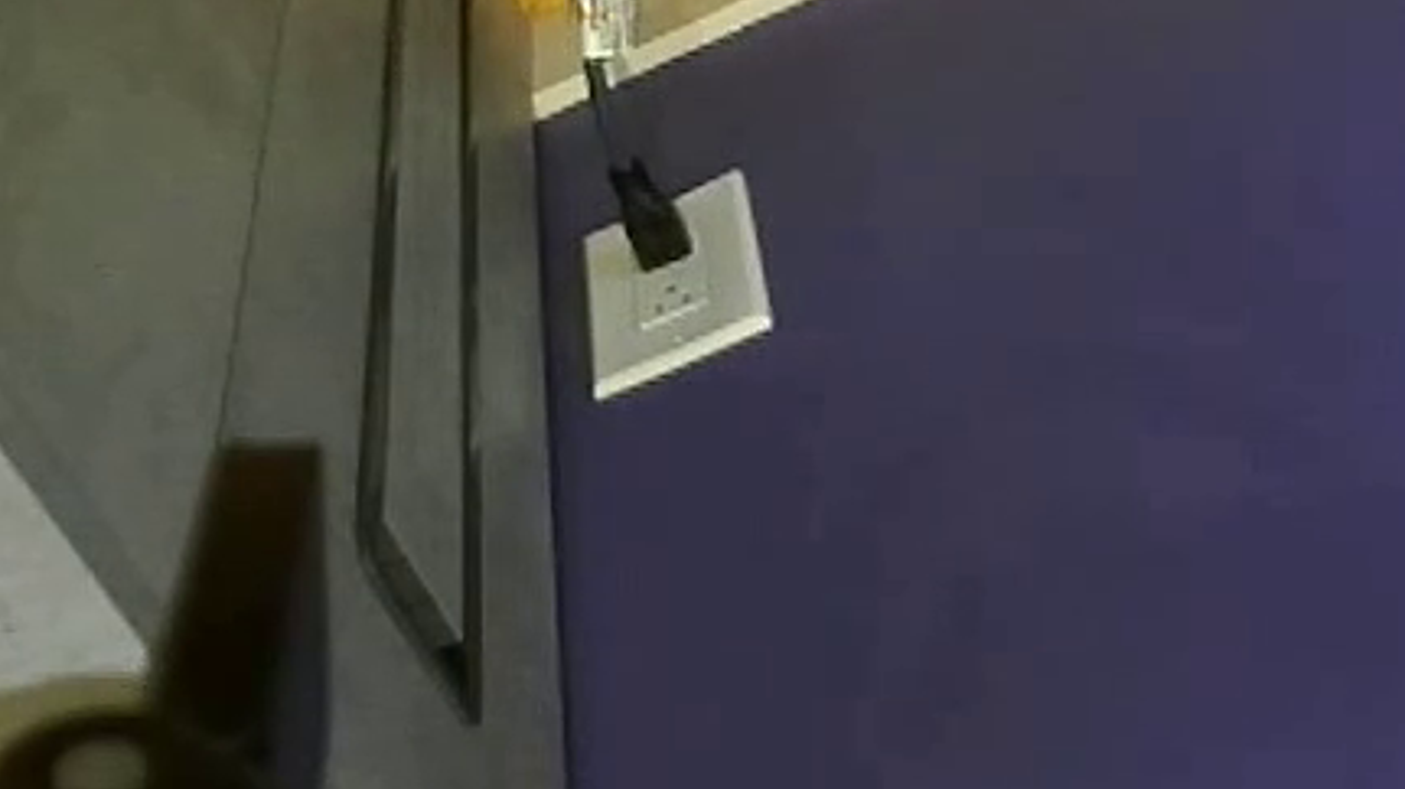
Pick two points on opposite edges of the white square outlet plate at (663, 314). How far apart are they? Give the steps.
Actual size ≈ 7.6 cm
Edge pixels: (590, 318), (759, 247)
Size in the image = √((759 - 590)² + (318 - 247)²) = 183 px
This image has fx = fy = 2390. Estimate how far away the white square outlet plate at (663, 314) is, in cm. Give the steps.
Distance from the camera = focal length × actual size / size in the image = 2390 × 7.6 / 183 = 99.3 cm
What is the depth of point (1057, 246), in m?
0.906
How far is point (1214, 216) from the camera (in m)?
0.877
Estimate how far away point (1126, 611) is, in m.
0.737
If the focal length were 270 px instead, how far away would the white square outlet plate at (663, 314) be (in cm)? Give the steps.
Distance from the camera = focal length × actual size / size in the image = 270 × 7.6 / 183 = 11.2 cm
